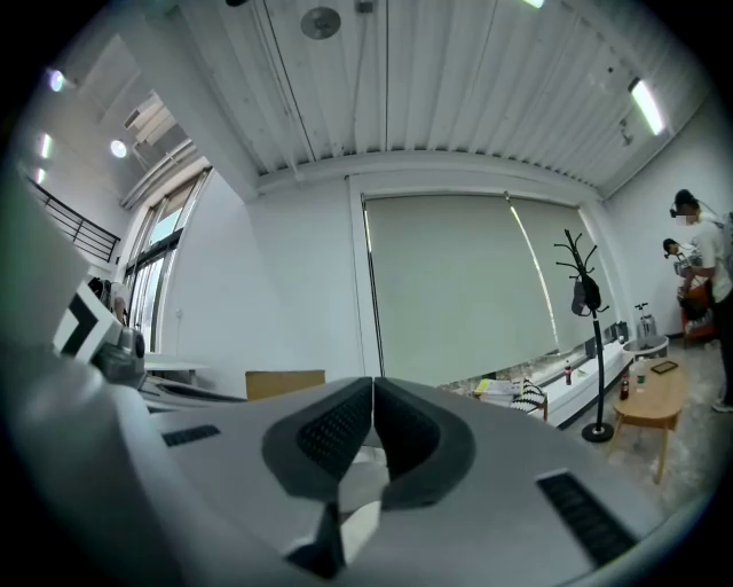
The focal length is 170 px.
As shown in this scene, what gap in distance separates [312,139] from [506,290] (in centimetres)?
226.0

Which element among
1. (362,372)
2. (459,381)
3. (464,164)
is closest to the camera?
(362,372)

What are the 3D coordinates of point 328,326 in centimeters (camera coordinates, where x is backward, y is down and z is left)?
(-116.0, 22.0, 29.7)

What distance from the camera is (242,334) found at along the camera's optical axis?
45.83 inches

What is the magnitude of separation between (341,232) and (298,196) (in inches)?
25.68

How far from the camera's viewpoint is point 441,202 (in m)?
1.585

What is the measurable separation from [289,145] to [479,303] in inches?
87.77

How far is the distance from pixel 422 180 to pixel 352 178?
685 mm

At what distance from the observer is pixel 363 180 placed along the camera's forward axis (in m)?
1.486

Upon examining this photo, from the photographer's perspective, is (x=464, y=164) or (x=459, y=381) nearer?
(x=459, y=381)

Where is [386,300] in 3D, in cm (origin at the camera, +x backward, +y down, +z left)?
(-135.9, 5.4, -12.0)

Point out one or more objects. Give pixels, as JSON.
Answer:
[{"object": "coat stand", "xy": [598, 367]}]

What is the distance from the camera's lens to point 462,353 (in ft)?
4.046

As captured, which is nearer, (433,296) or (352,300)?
(352,300)

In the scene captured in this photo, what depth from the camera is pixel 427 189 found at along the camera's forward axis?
155.8 cm

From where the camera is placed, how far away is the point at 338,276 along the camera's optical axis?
1.252 m

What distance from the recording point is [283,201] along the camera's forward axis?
1.472m

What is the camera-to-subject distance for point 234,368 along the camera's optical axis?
1096mm
